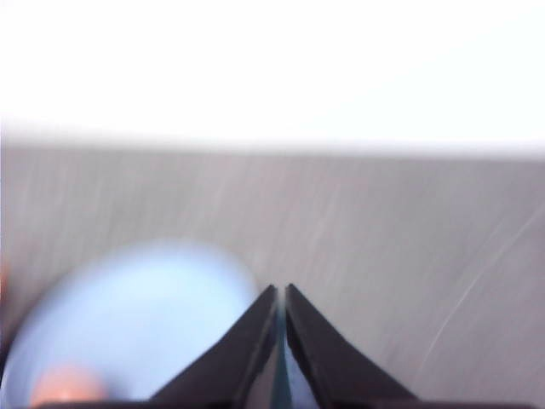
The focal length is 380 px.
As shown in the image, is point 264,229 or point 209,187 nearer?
point 264,229

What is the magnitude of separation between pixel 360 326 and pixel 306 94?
0.417 m

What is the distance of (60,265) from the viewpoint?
43.7 centimetres

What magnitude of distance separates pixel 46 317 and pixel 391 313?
0.307 meters

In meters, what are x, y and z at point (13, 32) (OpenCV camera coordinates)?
(-0.458, -0.293, 0.658)

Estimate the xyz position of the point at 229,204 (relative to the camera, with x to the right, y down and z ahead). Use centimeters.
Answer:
(-7.1, 0.1, 54.0)

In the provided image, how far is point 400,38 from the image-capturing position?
0.579m

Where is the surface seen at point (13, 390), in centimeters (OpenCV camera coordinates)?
(-19.6, 13.8, 28.1)

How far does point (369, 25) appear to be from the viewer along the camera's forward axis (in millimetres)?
575

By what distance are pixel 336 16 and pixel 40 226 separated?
19.93 inches

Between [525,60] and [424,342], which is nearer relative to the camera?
[424,342]

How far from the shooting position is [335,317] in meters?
0.364

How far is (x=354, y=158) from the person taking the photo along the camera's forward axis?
0.647 m

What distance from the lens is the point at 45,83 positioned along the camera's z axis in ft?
2.300

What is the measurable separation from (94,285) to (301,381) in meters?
0.338

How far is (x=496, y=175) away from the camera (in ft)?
1.928

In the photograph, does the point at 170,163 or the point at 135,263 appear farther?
the point at 170,163

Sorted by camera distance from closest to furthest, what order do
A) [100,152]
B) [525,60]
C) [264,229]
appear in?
[264,229], [525,60], [100,152]

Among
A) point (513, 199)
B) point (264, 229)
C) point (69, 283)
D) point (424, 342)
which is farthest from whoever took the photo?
point (513, 199)

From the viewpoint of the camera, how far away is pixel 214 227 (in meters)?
0.493

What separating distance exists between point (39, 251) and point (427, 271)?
1.459ft

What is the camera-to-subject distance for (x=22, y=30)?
0.654 metres

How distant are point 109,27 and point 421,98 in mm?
521
